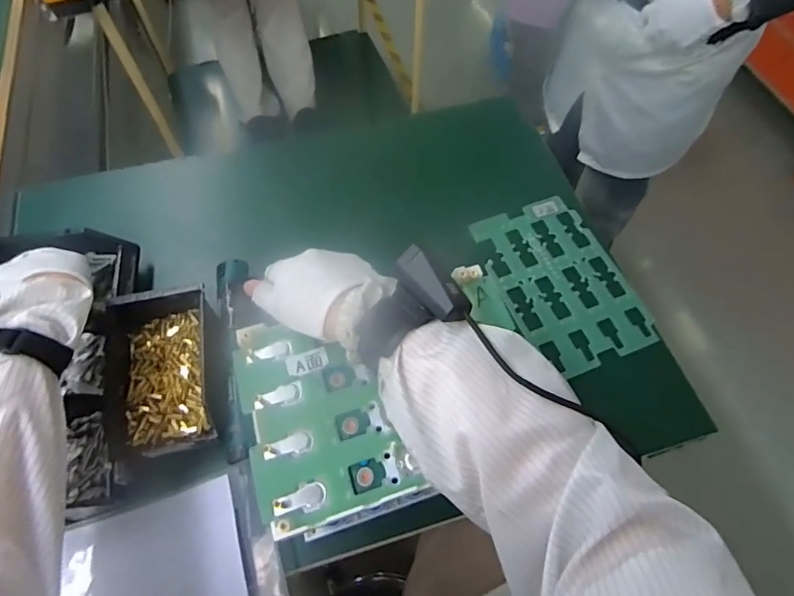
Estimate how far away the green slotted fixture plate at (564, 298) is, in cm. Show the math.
Opposite edges: (494, 216), (599, 366)
Physical span ≈ 24.9 cm
Apparent span = √((599 - 494)² + (366 - 216)²) = 183 px
Focal length ≈ 450 px
Depth = focal length · physical span / apparent span = 450 · 24.9 / 183 = 61.2 cm
